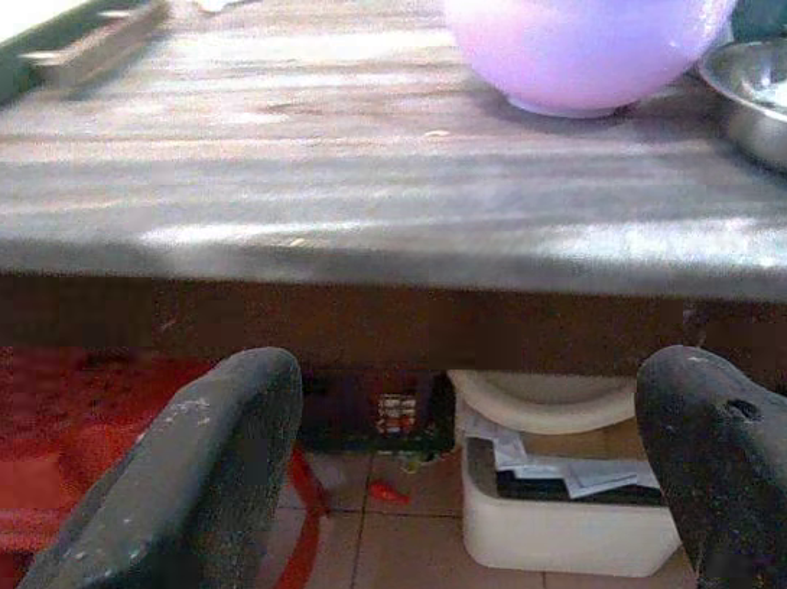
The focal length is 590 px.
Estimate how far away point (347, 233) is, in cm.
21.2
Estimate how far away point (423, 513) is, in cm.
87.0
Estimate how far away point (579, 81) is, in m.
0.257
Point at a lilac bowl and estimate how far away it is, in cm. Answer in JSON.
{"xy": [588, 51], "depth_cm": 24.4}
